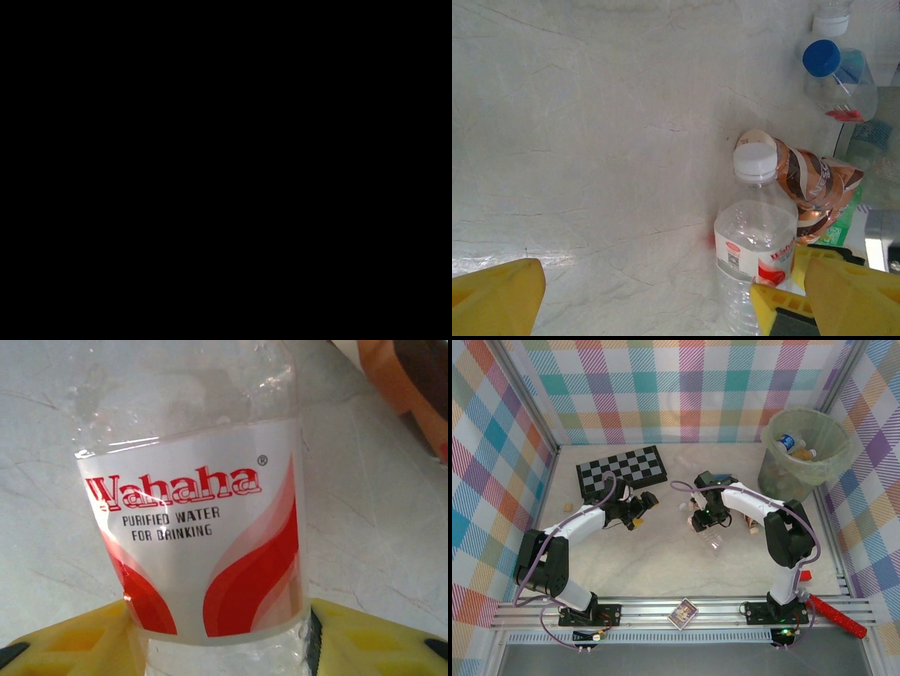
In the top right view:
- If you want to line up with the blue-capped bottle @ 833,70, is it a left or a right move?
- right
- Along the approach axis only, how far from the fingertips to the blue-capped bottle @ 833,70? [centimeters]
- ~20.7 cm
